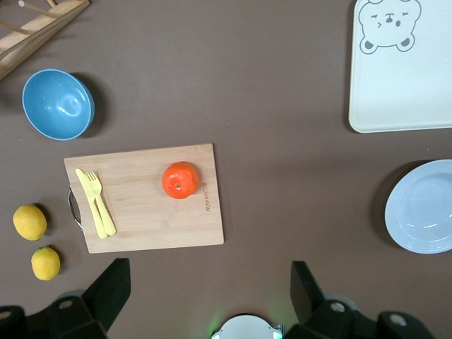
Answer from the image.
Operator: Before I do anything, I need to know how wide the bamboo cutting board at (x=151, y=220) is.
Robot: 12.7 in
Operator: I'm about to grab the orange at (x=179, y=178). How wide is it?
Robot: 2.9 in
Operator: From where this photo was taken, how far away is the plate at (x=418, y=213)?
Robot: 24.2 in
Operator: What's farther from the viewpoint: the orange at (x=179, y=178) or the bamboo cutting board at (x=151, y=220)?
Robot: the bamboo cutting board
